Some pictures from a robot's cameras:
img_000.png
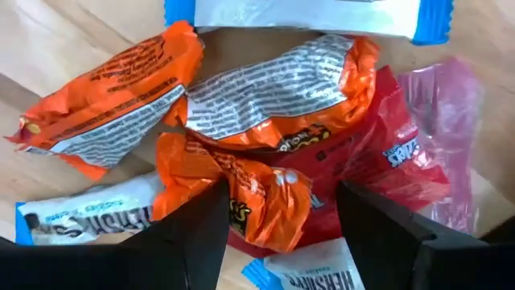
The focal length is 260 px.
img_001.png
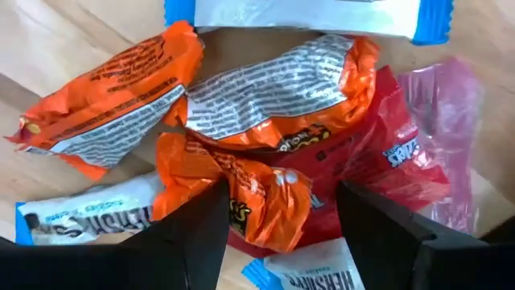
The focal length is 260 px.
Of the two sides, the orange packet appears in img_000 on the left.
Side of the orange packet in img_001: left.
